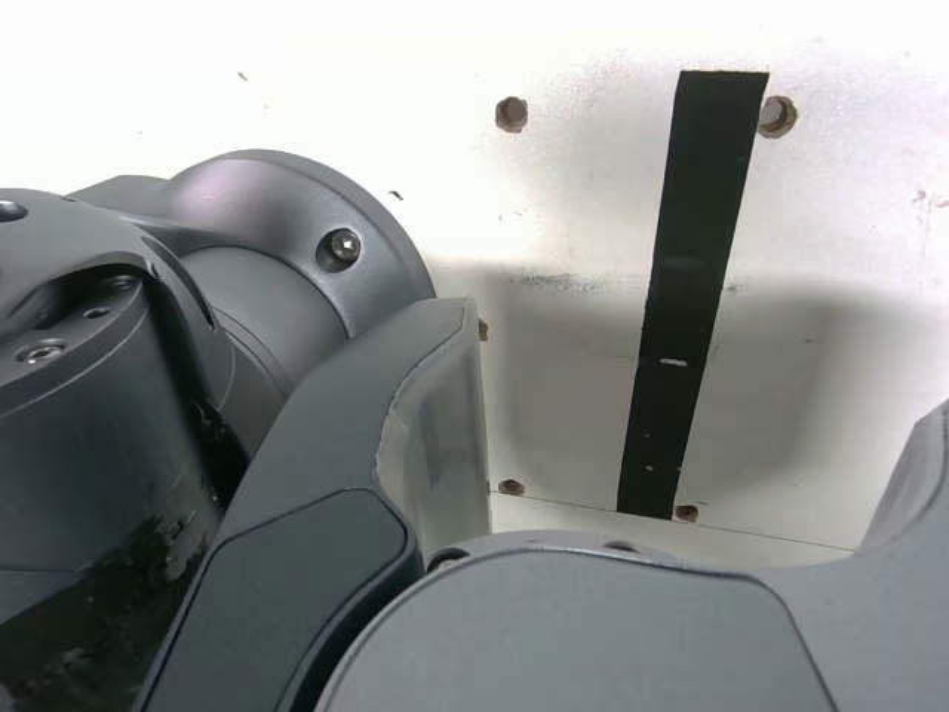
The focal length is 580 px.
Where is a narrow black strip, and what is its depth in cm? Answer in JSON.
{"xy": [716, 103], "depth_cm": 13.8}
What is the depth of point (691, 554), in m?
0.220
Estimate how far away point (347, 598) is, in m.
0.062
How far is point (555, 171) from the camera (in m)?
0.156
